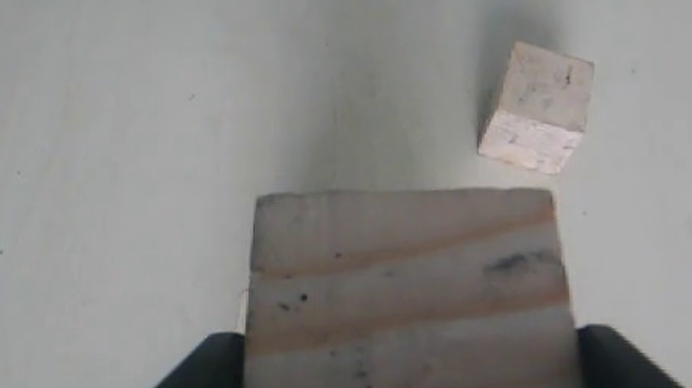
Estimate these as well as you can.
The width of the small cube @ [534, 128] is 41 mm.
The small cube @ [534, 128] sits 330 mm from the camera.
